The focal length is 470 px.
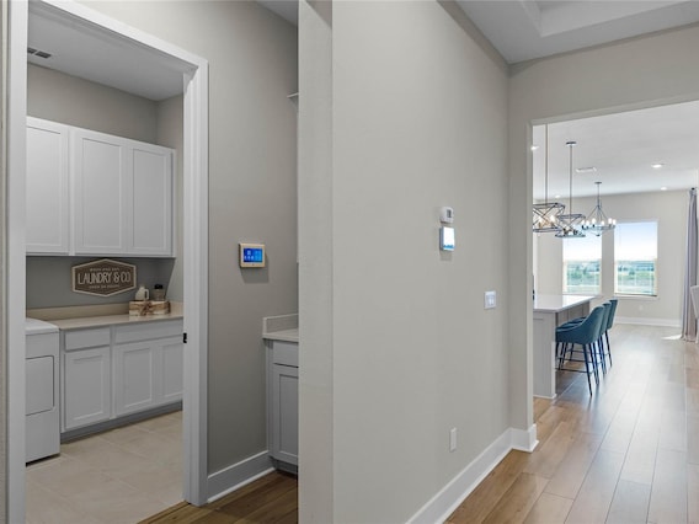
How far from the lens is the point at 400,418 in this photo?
213 cm

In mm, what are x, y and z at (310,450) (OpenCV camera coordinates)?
(-145, 713, 1790)

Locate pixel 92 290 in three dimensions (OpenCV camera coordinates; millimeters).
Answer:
(-2342, 265, 4407)

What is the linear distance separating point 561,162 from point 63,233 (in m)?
6.69

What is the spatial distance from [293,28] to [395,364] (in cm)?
243

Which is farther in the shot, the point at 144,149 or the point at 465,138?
the point at 144,149

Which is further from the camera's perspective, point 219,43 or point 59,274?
point 59,274

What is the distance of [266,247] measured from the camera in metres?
3.06

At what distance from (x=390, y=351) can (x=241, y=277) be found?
1208 mm

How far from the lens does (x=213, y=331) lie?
107 inches

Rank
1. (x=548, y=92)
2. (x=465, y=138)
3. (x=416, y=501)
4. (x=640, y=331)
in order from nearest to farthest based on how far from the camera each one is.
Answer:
(x=416, y=501)
(x=465, y=138)
(x=548, y=92)
(x=640, y=331)

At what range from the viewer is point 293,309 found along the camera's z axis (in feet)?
10.7

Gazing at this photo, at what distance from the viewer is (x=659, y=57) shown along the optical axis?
2.88m

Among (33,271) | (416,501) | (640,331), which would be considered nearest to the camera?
(416,501)

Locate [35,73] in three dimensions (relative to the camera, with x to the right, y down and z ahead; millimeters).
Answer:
(-2600, -1564, 4010)

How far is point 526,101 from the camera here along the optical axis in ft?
11.0

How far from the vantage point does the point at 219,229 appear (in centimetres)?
276

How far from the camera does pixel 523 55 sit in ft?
10.7

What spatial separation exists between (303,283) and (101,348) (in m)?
2.80

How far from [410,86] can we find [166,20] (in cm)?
134

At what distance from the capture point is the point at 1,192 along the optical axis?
44.0 inches

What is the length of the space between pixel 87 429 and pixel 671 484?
4132mm

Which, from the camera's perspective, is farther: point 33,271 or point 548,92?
point 33,271
